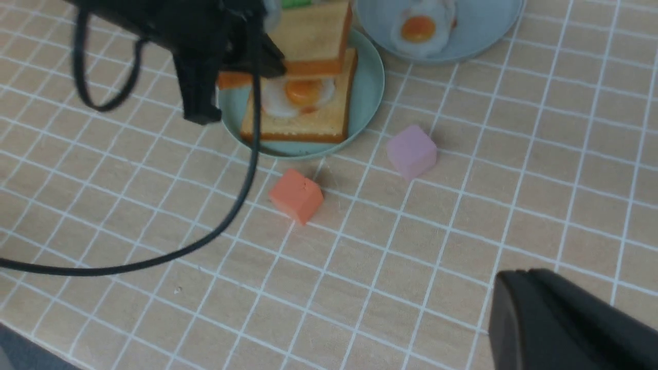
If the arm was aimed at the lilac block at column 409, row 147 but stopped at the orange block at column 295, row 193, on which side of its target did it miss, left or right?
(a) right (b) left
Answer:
b
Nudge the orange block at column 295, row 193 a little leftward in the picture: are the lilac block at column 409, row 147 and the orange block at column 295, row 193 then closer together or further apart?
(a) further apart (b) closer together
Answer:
a
